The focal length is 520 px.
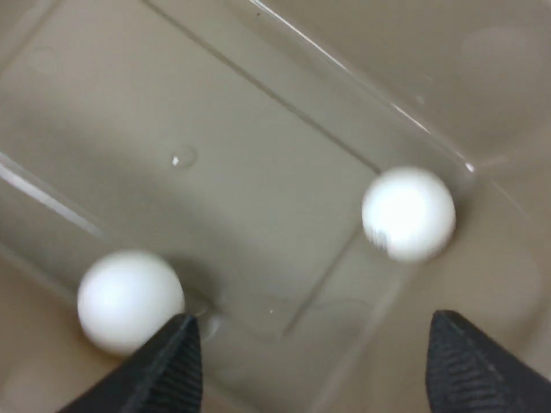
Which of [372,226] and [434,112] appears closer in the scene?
[372,226]

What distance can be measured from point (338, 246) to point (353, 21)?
4.04 inches

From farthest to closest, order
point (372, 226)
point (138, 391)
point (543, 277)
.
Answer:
point (372, 226) > point (543, 277) > point (138, 391)

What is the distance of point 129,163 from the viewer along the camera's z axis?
0.239 meters

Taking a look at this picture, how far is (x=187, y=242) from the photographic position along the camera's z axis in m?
0.239

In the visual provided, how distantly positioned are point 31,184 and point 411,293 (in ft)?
0.582

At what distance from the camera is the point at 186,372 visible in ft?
0.338

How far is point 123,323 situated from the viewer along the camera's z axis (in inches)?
7.69

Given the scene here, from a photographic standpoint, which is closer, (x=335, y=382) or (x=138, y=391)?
(x=138, y=391)

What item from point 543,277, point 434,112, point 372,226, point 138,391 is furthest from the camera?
point 434,112

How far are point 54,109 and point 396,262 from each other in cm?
17.2

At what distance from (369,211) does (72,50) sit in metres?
0.152

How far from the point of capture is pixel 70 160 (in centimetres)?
23.6

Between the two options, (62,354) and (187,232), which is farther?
(187,232)

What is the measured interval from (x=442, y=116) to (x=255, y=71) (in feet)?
0.303

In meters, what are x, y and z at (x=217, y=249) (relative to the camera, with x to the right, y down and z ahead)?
(-0.027, 0.020, 0.240)

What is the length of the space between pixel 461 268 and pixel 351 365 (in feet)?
0.221

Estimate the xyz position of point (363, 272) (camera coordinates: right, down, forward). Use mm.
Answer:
(42, 32, 246)

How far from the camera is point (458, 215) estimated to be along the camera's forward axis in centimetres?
25.2

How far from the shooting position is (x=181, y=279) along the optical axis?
0.237m

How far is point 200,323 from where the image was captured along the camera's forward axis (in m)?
0.236

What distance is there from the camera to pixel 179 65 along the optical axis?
0.246 metres

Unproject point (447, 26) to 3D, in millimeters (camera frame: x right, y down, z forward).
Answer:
(66, -69, 199)
